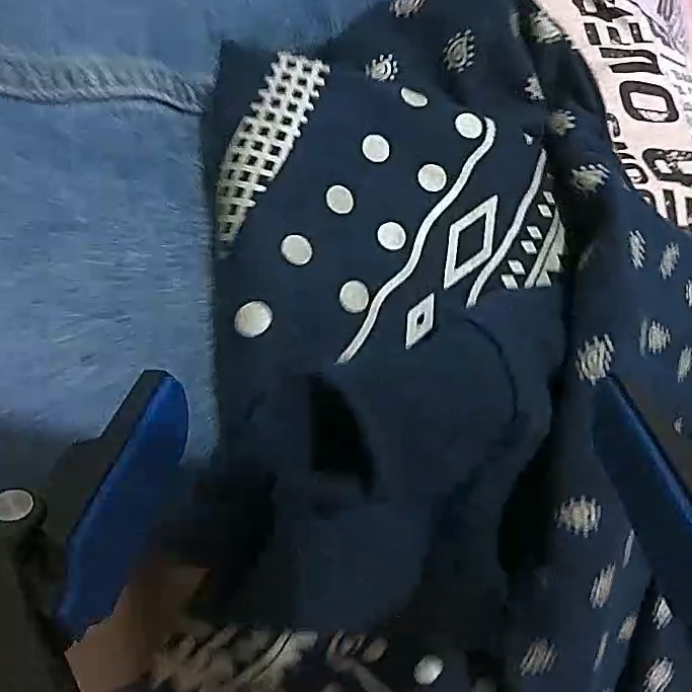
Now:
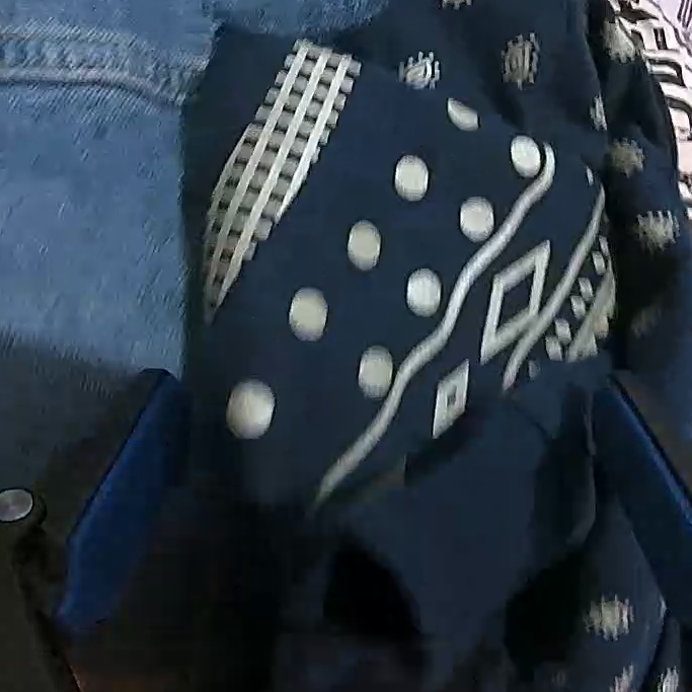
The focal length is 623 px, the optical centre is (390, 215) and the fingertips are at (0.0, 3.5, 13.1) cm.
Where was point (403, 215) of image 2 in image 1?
[371, 178]
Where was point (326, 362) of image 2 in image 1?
[313, 288]
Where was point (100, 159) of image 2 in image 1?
[138, 153]
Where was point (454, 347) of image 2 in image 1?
[419, 277]
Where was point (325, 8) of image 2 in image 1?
[308, 30]
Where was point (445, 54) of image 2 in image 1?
[402, 54]
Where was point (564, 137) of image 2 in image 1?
[506, 111]
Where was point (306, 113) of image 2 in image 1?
[289, 104]
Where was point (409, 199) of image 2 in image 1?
[375, 165]
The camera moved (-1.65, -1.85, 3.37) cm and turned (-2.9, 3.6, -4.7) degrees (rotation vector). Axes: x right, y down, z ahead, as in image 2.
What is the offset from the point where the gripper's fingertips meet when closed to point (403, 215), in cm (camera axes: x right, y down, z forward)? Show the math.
In image 1: (371, 178)
Lens distortion: small
Corrected for the turn = (371, 178) rotated by (2.9, -3.6, 4.7) degrees = (336, 143)
Disparity in y = 143 − 215 = -72 px
Pixels from centre = 143 − 215 = -72 px
Depth = (focal length × move down − pixels from centre × move ahead) / disparity = (623 × (-1.85) − (-72) × 3.37) / (-72) = (-1152.55 − (-242.64)) / (-72) = -909.91 / (-72) = 12.6 cm
Right of the camera = (x − centre x) × depth / focal length = (403 − 390) × 12.6 / 623 = 0.3 cm
Down from the camera = (y − centre y) × depth / focal length = (215 − 215) × 12.6 / 623 = 0.0 cm
Offset = (right, down, depth) − fingertips = (0.3, 0.0, 12.6) − (0.0, 3.5, 13.1) = (0.3, -3.5, -0.5) cm
Would the fingertips close on that exact spot? no
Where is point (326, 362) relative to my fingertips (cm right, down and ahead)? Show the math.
In image 1: (313, 288)
Lens distortion: small
Corrected for the turn = (313, 288) rotated by (2.9, -3.6, 4.7) degrees = (269, 249)
Disparity in y = 249 − 362 = -113 px
Pixels from centre = 249 − 215 = 34 px
Depth = (focal length × move down − pixels from centre × move ahead) / disparity = (623 × (-1.85) − 34 × 3.37) / (-113) = (-1152.55 − 114.58) / (-113) = -1267.13 / (-113) = 11.2 cm
Right of the camera = (x − centre x) × depth / focal length = (326 − 390) × 11.2 / 623 = -1.2 cm
Down from the camera = (y − centre y) × depth / focal length = (362 − 215) × 11.2 / 623 = 2.6 cm
Offset = (right, down, depth) − fingertips = (-1.2, 2.6, 11.2) − (0.0, 3.5, 13.1) = (-1.2, -0.9, -1.9) cm
Would the fingertips close on that exact spot? maybe
